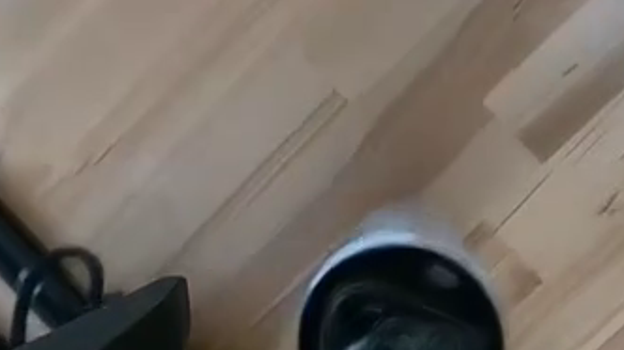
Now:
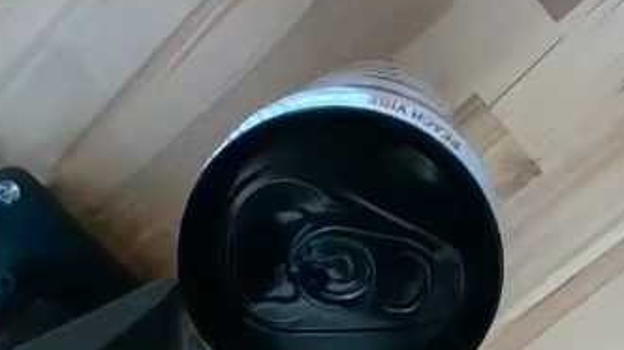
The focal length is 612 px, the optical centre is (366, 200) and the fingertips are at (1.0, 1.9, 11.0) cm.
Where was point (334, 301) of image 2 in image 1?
out of view
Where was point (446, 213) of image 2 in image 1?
[464, 303]
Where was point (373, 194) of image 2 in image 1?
[418, 294]
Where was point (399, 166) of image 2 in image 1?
[433, 274]
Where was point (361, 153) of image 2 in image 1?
[410, 268]
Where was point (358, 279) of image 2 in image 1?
out of view
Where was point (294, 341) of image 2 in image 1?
out of view
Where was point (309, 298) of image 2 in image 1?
out of view
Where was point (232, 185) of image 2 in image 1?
[329, 295]
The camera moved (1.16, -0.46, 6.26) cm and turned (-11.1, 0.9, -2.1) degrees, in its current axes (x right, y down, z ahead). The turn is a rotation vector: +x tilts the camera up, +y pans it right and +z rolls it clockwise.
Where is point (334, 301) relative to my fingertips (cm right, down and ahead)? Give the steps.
Same point in image 1: out of view, so can't triangulate
Depth by eye ≈ 10.7 cm
Right of the camera = (x − centre x) × depth / focal length = (334 − 366) × 10.7 / 612 = -0.6 cm
Down from the camera = (y − centre y) × depth / focal length = (301 − 200) × 10.7 / 612 = 1.8 cm
Offset = (right, down, depth) − fingertips = (-0.6, 1.8, 10.7) − (1.0, 1.9, 11.0) = (-1.6, -0.1, -0.3) cm
Between the fingers? yes
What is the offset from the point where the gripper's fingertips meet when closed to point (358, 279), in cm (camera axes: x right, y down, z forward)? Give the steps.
Same point in image 1: out of view, so can't triangulate
Depth by eye ≈ 10.6 cm
Right of the camera = (x − centre x) × depth / focal length = (358 − 366) × 10.6 / 612 = -0.1 cm
Down from the camera = (y − centre y) × depth / focal length = (279 − 200) × 10.6 / 612 = 1.4 cm
Offset = (right, down, depth) − fingertips = (-0.1, 1.4, 10.6) − (1.0, 1.9, 11.0) = (-1.1, -0.5, -0.4) cm
Between the fingers? yes
